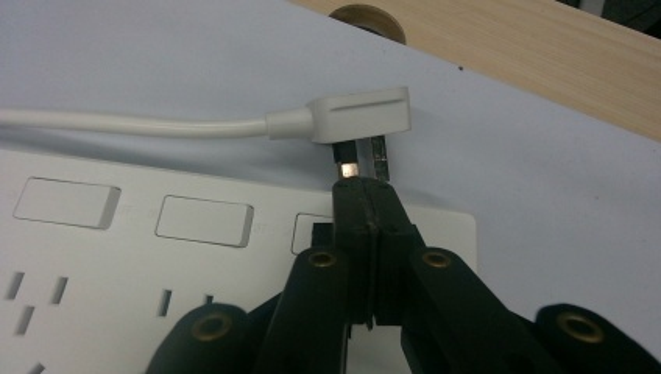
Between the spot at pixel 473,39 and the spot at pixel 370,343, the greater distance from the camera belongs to the spot at pixel 473,39.
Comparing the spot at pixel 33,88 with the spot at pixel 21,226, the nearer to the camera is the spot at pixel 21,226.
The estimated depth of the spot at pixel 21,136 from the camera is 13.6 cm.
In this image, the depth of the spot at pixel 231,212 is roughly 11.2 cm.
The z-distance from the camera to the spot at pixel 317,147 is 14.8 cm.
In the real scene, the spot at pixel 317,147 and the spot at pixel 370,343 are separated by 8.1 cm, point to point.
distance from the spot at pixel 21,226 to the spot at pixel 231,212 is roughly 6.5 cm
